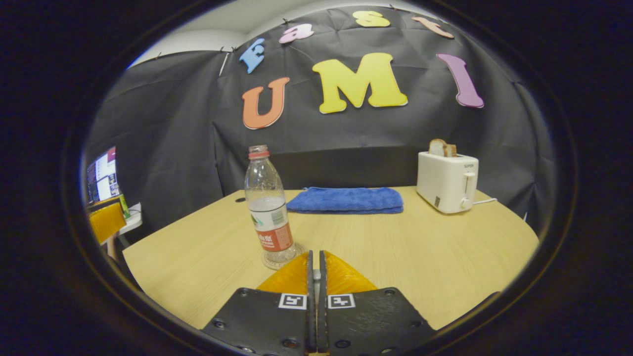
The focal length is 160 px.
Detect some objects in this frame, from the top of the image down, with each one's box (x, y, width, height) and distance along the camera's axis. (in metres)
- yellow letter M: [313, 52, 95, 62]; 0.468 m
- orange letter U: [242, 77, 47, 53]; 0.762 m
- bread slice: [429, 138, 28, 19]; 0.378 m
- clear plastic bottle: [244, 145, 52, 119]; 0.205 m
- blue towel: [287, 187, 117, 27]; 0.499 m

